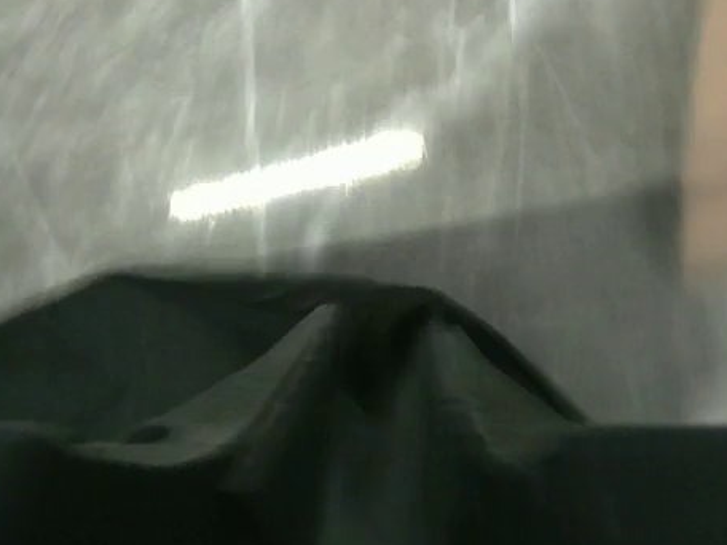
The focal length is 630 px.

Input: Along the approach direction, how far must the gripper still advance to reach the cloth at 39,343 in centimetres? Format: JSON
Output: {"answer_cm": 9.7}
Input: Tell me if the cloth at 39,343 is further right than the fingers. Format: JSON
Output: {"answer": false}
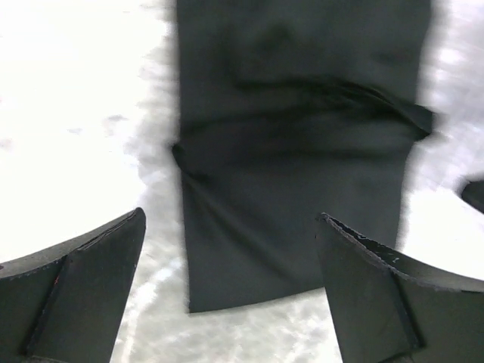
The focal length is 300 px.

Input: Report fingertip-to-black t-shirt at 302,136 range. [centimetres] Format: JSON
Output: {"answer_cm": 11.9}
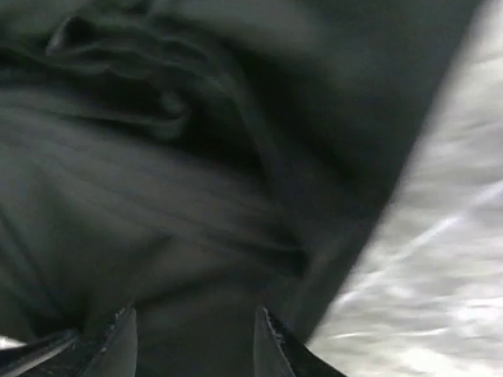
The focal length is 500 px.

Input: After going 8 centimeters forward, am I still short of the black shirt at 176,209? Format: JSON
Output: {"answer": false}
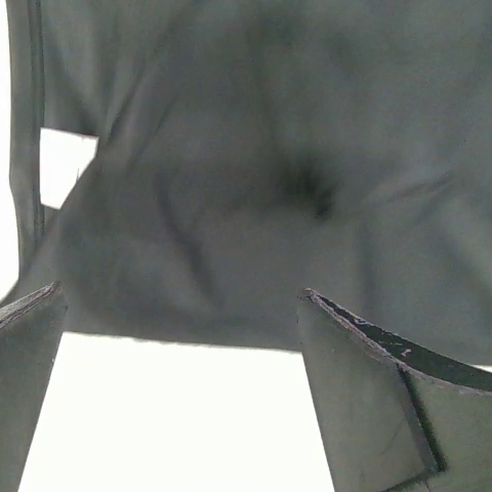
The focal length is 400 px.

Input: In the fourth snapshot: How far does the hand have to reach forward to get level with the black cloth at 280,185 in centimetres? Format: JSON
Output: {"answer_cm": 7.4}
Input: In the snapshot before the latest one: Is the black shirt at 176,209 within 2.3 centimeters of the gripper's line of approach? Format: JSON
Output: {"answer": true}
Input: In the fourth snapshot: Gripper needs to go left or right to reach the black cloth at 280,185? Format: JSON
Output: {"answer": "right"}
